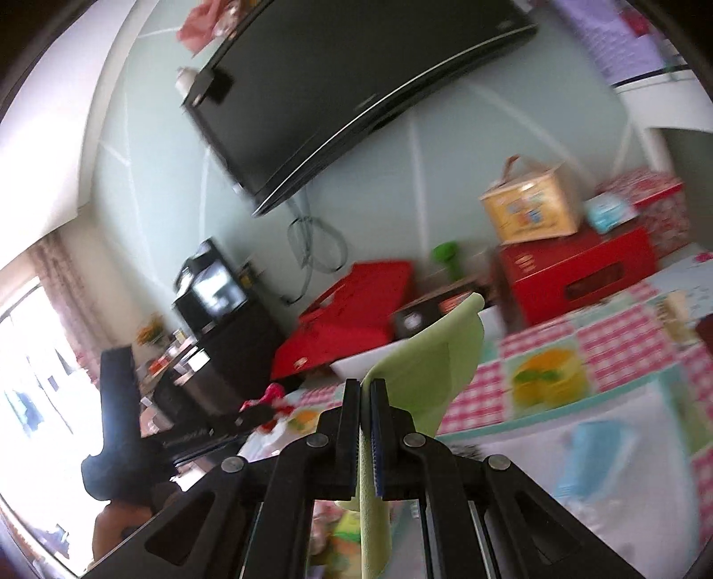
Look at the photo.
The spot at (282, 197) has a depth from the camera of 683 millimetres.
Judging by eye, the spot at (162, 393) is 680 millimetres from the camera.
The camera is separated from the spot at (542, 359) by 319 millimetres.
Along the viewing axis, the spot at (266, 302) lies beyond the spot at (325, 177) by 362 millimetres.
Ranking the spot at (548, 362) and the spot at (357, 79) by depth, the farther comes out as the spot at (357, 79).
